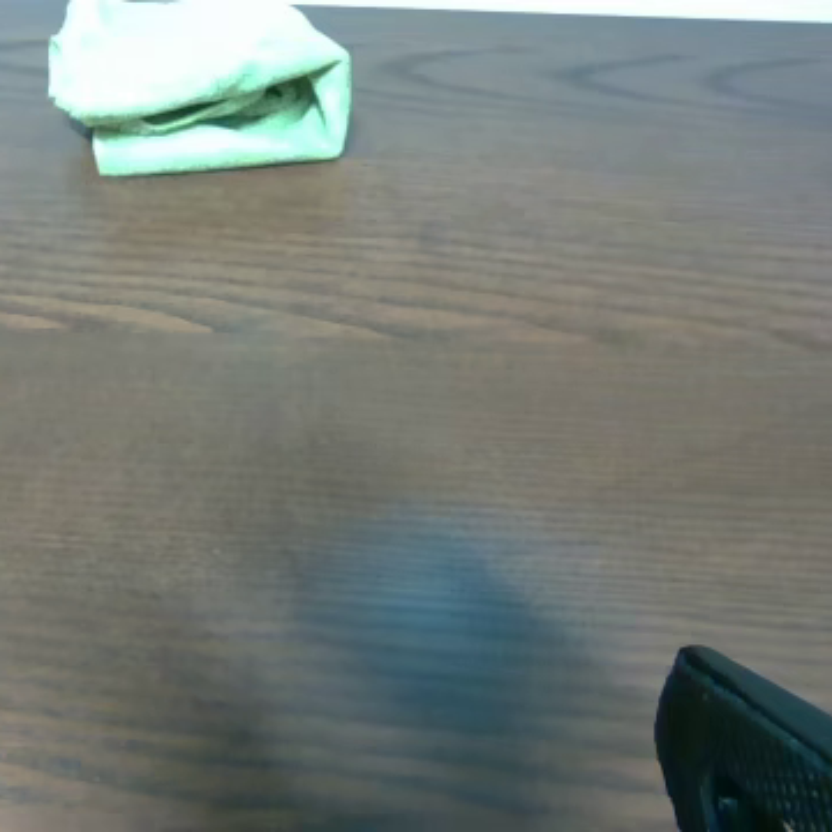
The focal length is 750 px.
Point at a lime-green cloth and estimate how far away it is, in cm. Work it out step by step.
Pixel: (202, 82)
Edges: (49, 87), (350, 87)
Size in pixels = 350 − 49 = 301 px
Physical size ≈ 14.5 cm
Distance = focal length × physical size ÷ size in pixels = 750 × 14.5 ÷ 301 = 36.1 cm
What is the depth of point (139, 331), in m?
0.312
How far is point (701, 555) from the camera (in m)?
0.249
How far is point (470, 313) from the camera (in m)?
0.324
